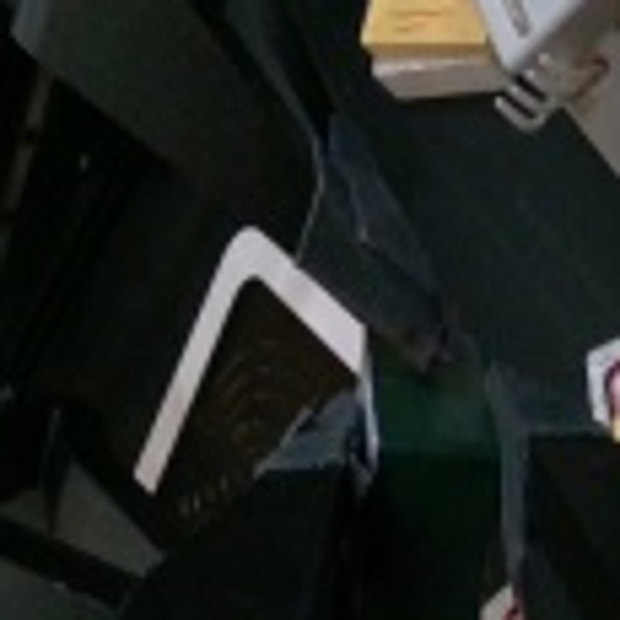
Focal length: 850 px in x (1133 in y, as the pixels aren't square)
So how far away from us is pixel [541, 18] in this picture? Measure in centimetres. 18.0
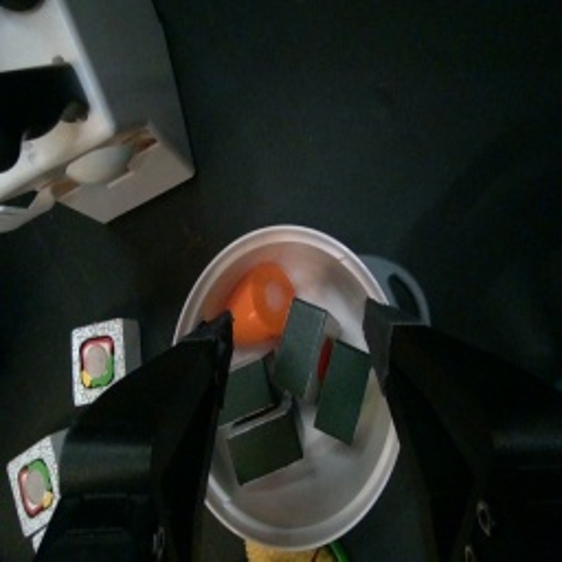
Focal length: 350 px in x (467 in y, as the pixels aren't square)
So how far away from us is pixel [62, 372] in this picture? Measure in centimetres. 22.9
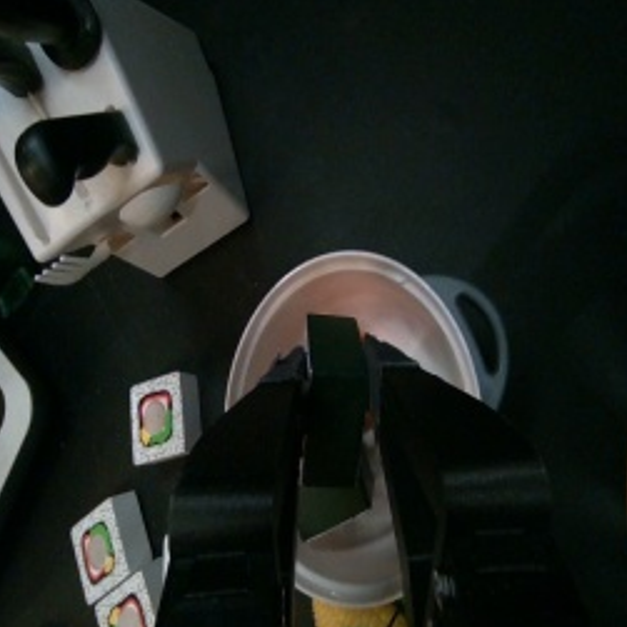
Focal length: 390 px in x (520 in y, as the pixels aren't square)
So how far away from us is pixel [595, 555] in this picture? Measure in centimetres. 17.5
